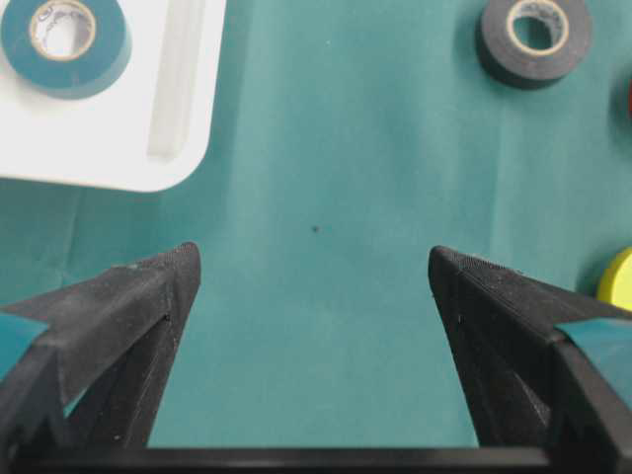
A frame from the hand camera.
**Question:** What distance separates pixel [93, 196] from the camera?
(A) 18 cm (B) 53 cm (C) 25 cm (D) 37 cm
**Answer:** D

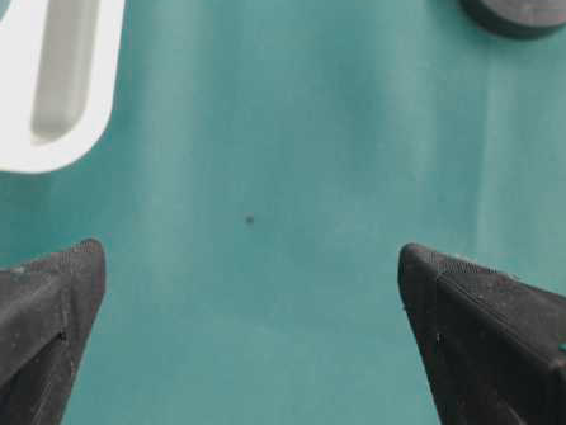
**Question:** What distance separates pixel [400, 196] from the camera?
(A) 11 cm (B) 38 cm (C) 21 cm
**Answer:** B

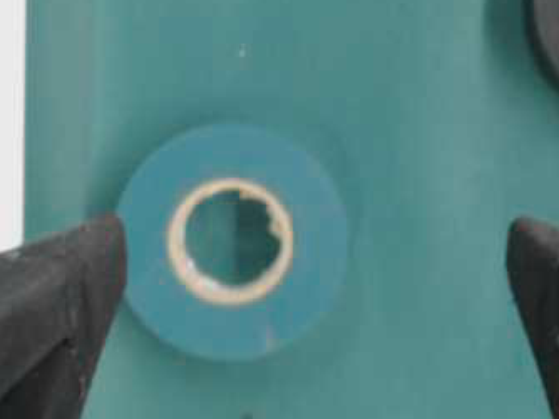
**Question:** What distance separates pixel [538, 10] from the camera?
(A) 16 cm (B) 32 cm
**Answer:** B

